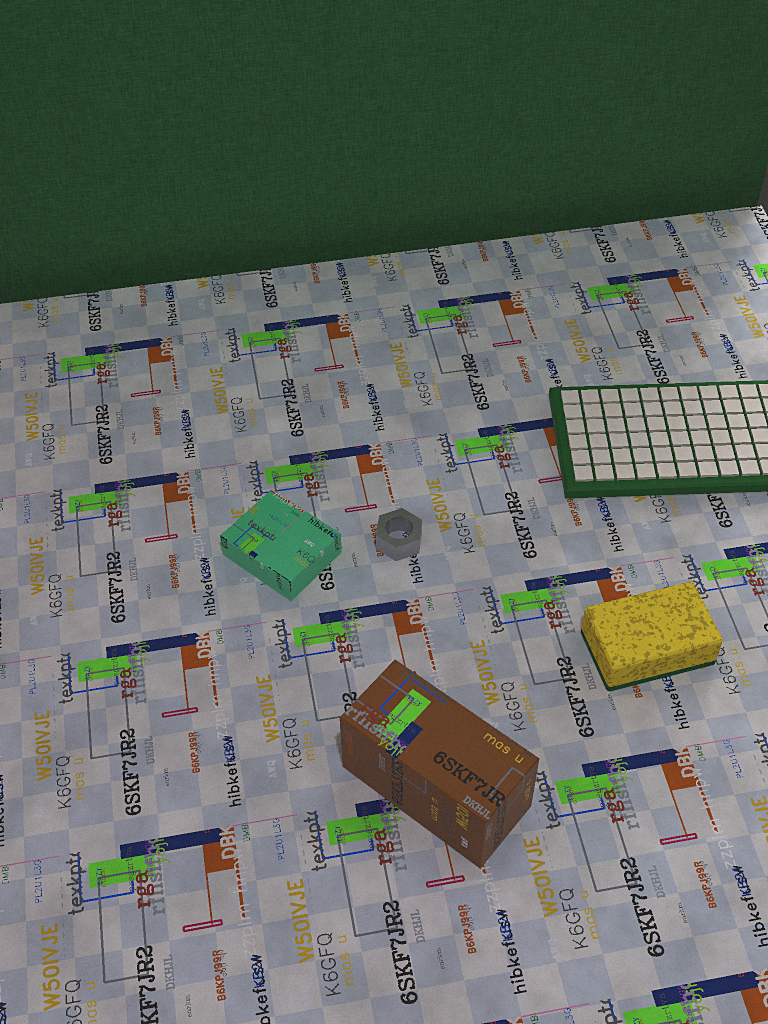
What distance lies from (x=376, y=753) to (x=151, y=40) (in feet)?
2.24

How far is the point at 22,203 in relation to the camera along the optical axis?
1.34 meters

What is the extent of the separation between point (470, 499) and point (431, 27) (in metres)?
0.45

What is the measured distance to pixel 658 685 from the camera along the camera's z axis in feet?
3.65

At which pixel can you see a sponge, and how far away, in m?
(650,636), 1.098 m

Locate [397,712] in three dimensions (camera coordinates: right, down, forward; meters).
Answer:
(0.010, 0.149, 1.008)

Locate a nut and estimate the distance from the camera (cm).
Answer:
(399,524), 120.6 cm

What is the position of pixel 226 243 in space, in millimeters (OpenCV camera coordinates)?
(-166, -284, 1432)

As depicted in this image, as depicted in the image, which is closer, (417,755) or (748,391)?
(417,755)

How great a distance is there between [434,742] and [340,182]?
0.66 m

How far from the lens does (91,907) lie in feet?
3.27

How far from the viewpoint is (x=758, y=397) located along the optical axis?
4.242 ft

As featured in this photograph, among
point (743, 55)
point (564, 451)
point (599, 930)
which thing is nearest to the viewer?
point (599, 930)

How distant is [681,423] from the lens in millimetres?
1269

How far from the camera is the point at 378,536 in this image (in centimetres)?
118.4

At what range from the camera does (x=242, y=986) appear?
37.81 inches

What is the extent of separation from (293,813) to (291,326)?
538mm

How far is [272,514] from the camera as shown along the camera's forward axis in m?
1.19

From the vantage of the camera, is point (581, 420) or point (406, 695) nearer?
point (406, 695)
